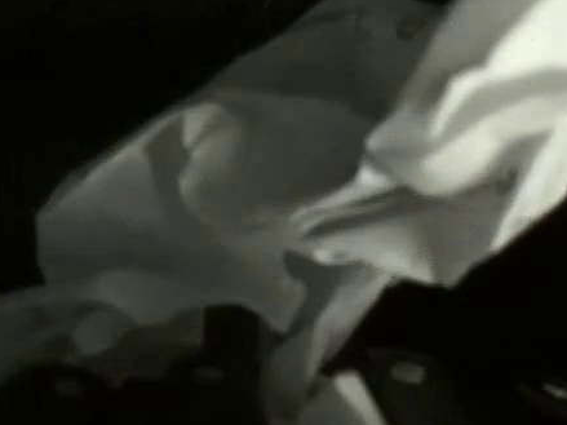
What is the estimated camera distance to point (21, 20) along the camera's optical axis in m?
0.46

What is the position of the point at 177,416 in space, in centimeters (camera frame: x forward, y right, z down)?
(11.7, -1.3, 2.5)

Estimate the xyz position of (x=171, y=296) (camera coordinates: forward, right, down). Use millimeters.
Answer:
(161, -19, 14)

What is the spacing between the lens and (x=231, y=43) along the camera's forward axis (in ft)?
1.58

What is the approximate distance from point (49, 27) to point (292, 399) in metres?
0.36

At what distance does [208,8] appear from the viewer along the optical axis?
1.552 ft

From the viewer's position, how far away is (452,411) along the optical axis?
4.93 inches

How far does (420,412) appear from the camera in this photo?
0.12 metres

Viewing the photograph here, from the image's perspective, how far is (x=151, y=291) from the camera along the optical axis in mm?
160

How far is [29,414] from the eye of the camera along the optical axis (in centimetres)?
11.2

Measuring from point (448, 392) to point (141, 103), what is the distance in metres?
0.35

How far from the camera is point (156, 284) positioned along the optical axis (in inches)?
6.30

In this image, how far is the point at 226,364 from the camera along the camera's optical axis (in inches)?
5.18

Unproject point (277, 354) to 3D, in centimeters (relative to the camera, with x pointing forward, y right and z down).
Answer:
(14.6, -0.1, 2.1)
